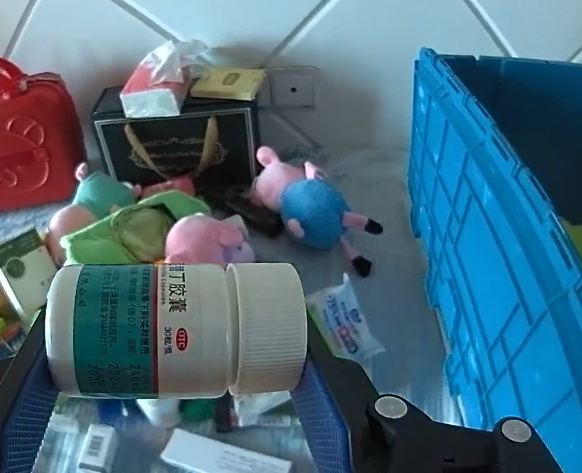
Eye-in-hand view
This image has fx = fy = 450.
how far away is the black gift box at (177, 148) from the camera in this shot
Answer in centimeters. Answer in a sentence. The z-distance from the camera to the black gift box at (177, 148) is 71.3 cm.
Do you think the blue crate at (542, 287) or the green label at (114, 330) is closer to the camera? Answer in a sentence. Of the blue crate at (542, 287) and the green label at (114, 330), the shallower in depth is the green label.
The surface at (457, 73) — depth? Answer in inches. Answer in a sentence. The surface at (457, 73) lies at roughly 20.8 in from the camera.
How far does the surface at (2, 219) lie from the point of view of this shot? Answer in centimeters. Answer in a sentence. From where the picture was taken, the surface at (2, 219) is about 74.2 cm away.
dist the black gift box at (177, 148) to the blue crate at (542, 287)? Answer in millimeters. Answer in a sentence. Measured in 3D, the distance from the black gift box at (177, 148) to the blue crate at (542, 287) is 597 mm.
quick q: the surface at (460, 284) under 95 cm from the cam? Yes
